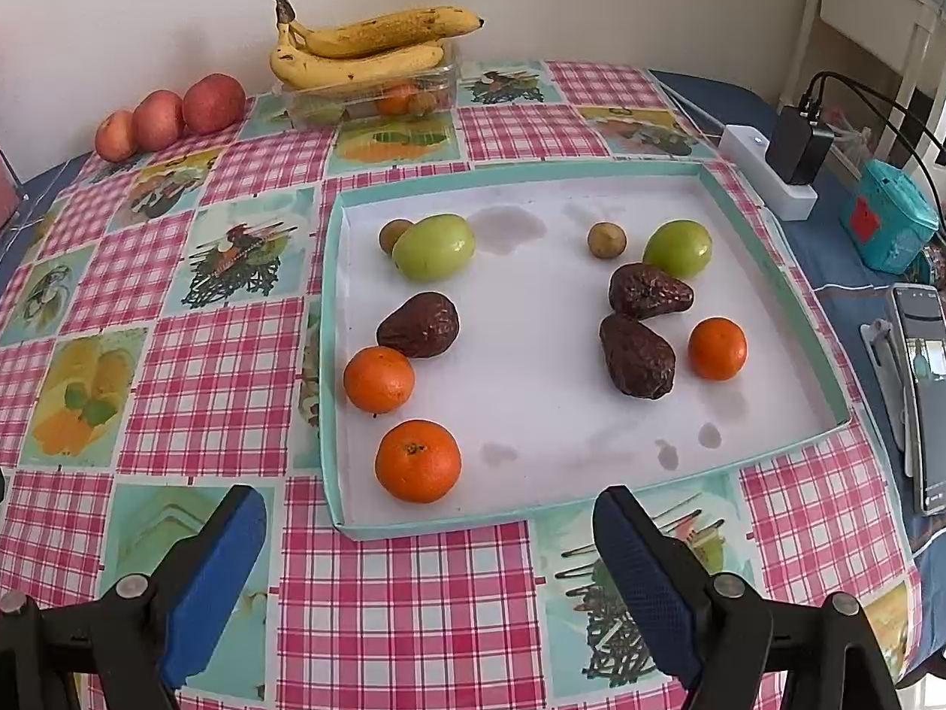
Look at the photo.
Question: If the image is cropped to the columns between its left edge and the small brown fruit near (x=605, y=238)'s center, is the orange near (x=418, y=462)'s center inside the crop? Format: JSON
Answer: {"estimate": "yes"}

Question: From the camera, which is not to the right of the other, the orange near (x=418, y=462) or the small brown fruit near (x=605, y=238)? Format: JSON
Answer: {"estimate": "the orange"}

